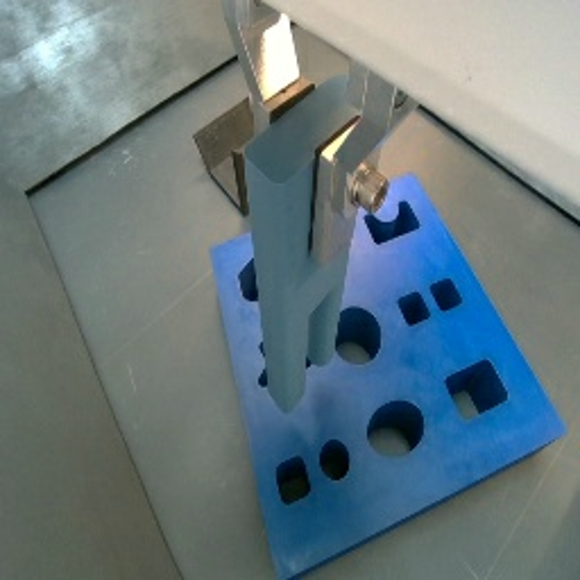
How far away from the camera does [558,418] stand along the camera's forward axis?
26.7cm

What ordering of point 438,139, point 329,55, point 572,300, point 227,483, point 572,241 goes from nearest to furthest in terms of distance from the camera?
point 227,483 < point 572,300 < point 572,241 < point 438,139 < point 329,55

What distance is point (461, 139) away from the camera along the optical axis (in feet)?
1.575

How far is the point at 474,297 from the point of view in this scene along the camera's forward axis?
31.6cm

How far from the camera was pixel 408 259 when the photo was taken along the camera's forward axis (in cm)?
33.8

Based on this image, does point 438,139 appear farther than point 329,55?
No

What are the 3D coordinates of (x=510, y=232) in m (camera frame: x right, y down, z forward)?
(0.264, -0.053, 0.408)

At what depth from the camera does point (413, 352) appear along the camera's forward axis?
29.7 cm

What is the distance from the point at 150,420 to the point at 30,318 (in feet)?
0.469

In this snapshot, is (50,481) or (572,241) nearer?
(50,481)

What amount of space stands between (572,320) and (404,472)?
0.787 feet

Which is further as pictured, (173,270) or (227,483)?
(173,270)

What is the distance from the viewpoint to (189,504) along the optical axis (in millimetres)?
304

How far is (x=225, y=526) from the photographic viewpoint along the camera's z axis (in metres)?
0.295

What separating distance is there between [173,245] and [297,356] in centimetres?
28.0

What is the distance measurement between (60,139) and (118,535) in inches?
16.44

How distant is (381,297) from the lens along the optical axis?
322 millimetres

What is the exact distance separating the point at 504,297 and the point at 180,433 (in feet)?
1.135

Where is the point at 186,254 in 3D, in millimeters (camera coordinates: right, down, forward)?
(-115, -34, 422)

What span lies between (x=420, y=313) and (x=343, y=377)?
9.3 cm

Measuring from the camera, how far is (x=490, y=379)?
0.294m

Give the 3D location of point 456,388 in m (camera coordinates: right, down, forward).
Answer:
(0.156, 0.065, 0.318)

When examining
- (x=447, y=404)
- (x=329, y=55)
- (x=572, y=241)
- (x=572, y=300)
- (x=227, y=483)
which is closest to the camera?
(x=447, y=404)
